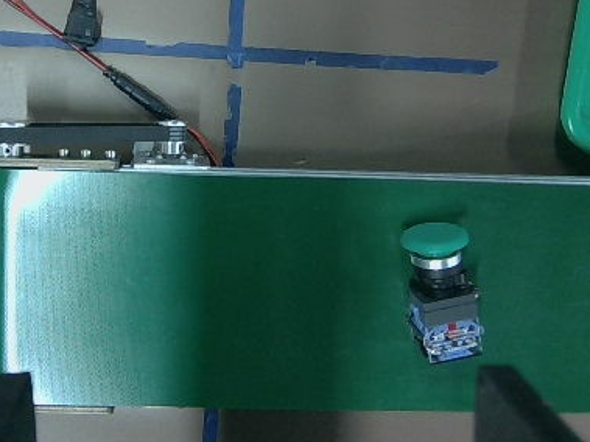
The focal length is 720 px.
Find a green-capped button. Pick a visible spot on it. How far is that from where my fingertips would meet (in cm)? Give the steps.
Where the fingertips would meet: pixel (248, 384), depth ≈ 16.0 cm
Green-capped button: pixel (431, 238), depth ≈ 43.2 cm
Ahead = object depth − fingertip depth = 43.2 − 16.0 = 27.2 cm
Right of the fingertips ≈ 13.1 cm
Down from the fingertips ≈ 1.0 cm
Straight-line distance = √(ahead² + right² + down²) = √(27.2² + 13.1² + 1.0²) = 30.2 cm
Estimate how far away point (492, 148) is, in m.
0.514
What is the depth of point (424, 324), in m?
0.431
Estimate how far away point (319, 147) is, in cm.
51.1
